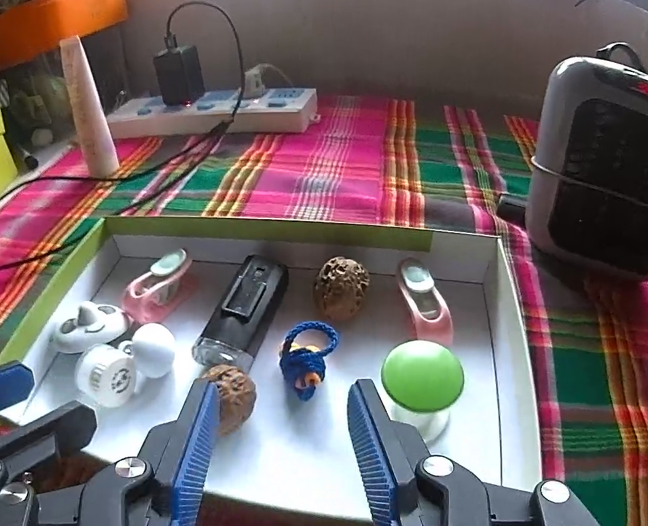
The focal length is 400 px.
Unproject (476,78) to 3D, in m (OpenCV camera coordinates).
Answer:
(0.210, -0.248, 0.477)

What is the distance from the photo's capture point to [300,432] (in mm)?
162

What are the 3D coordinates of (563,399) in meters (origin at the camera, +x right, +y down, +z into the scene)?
(0.122, 0.065, 0.167)

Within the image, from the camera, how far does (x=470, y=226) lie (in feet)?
0.868

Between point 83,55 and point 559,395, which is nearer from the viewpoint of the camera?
point 559,395

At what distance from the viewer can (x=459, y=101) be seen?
47.1cm

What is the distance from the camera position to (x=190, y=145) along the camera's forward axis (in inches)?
15.27

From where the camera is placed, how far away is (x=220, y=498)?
0.110 meters

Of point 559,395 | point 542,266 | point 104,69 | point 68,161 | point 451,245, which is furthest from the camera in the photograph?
point 104,69

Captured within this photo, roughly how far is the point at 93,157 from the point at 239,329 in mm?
275

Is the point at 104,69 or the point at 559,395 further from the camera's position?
the point at 104,69

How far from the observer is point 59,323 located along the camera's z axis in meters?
0.179

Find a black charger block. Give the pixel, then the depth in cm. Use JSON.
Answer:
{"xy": [179, 76], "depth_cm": 39.5}

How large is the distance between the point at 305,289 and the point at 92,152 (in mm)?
268

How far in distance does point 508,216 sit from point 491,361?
133mm

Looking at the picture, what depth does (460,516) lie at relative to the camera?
62 mm

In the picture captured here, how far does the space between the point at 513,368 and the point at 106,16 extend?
61.6 cm

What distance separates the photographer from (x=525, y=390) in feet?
0.461
